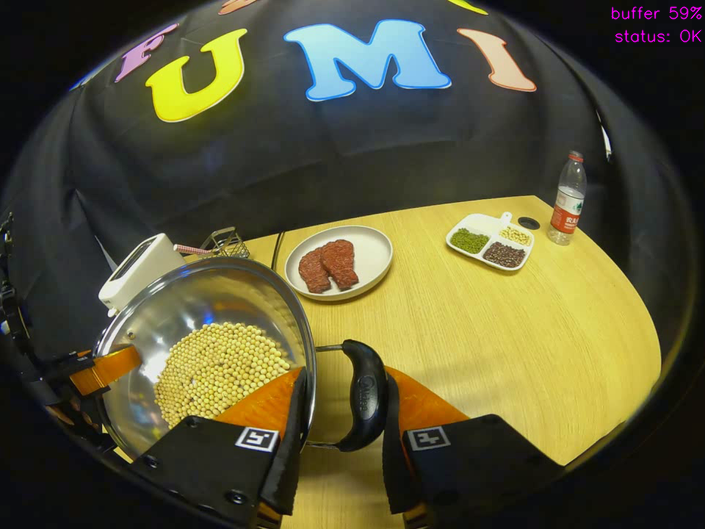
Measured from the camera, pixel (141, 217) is 52 centimeters away.
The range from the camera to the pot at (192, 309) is 21 centimeters.
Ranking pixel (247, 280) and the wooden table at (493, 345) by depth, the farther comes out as the wooden table at (493, 345).
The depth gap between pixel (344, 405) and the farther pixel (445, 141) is 26 centimeters.
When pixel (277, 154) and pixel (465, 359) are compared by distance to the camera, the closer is pixel (465, 359).
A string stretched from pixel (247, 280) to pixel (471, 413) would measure 28 centimeters.
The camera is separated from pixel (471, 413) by 19 centimeters.
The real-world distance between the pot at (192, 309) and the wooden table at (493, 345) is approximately 37 centimeters.
